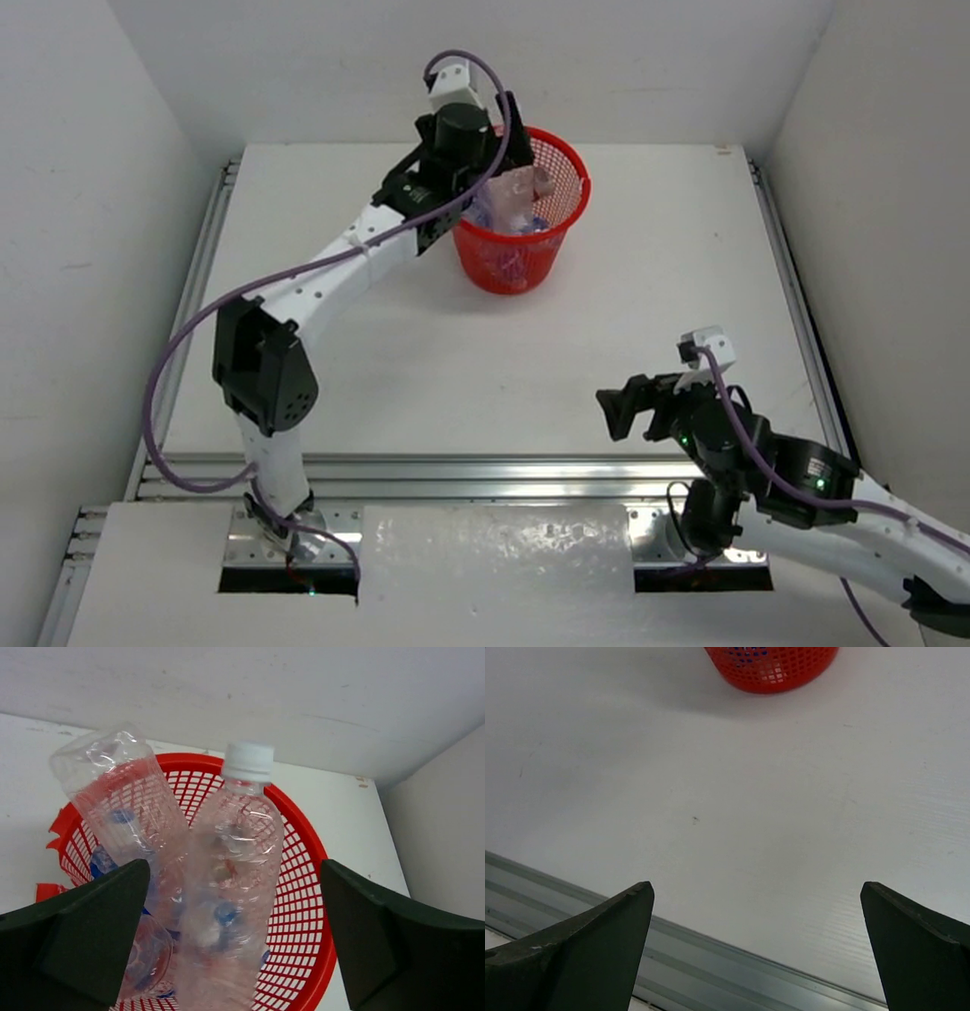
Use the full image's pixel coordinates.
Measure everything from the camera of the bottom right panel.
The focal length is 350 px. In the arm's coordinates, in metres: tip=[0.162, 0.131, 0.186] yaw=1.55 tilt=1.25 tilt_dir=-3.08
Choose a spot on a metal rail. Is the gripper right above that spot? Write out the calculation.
Metal rail: at (738, 975)
Spot straight below the gripper: (802, 942)
Gap right in the picture ~ -0.063 m
Gap up in the picture ~ -0.027 m
Picture right, in the arm's axes = (cos(yaw), sin(yaw)) = (cos(1.55), sin(1.55)) = (0.021, 1.000)
Picture up, in the arm's axes = (-sin(yaw), cos(yaw)) = (-1.000, 0.021)
Move = gap right * picture right + gap up * picture up = -0.063 * (0.021, 1.000) + (-0.027) * (-1.000, 0.021) = (0.026, -0.064) m
Goal = tip + move = (0.162, 0.131) + (0.026, -0.064) = (0.188, 0.067) m
Distance to move = sqrt(0.026**2 + (-0.064)**2) = 0.069 m
Lined up (within 0.02 m)? 0.069 >= 0.02, so no
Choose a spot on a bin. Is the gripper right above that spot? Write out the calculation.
Bin: at (769, 654)
Spot straight below the gripper: (802, 942)
Gap right in the picture ~ -0.007 m
Gap up in the picture ~ 0.302 m
Picture right, in the arm's axes = (cos(yaw), sin(yaw)) = (cos(1.55), sin(1.55)) = (0.021, 1.000)
Picture up, in the arm's axes = (-sin(yaw), cos(yaw)) = (-1.000, 0.021)
Move = gap right * picture right + gap up * picture up = -0.007 * (0.021, 1.000) + 0.302 * (-1.000, 0.021) = (-0.302, -0.001) m
Goal = tip + move = (0.162, 0.131) + (-0.302, -0.001) = (-0.140, 0.130) m
Distance to move = sqrt((-0.302)**2 + (-0.001)**2) = 0.302 m
Lined up (within 0.02 m)? 0.302 >= 0.02, so no
